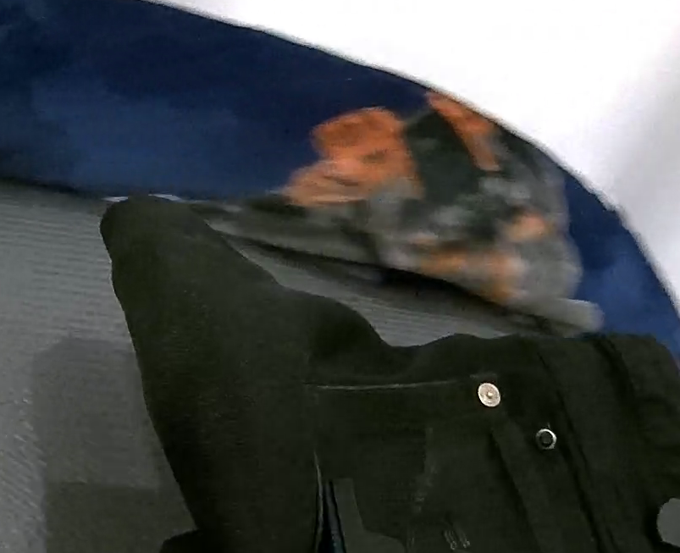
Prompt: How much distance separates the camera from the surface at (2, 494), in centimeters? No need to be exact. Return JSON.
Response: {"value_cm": 13}

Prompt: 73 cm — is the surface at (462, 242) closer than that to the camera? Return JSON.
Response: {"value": true}

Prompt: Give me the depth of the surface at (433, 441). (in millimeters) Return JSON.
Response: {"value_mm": 167}

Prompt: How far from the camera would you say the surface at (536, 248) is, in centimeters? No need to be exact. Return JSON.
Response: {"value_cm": 34}

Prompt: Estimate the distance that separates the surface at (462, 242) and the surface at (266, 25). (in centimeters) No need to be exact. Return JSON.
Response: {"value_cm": 18}

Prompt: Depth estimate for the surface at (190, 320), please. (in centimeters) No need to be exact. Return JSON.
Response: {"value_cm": 11}

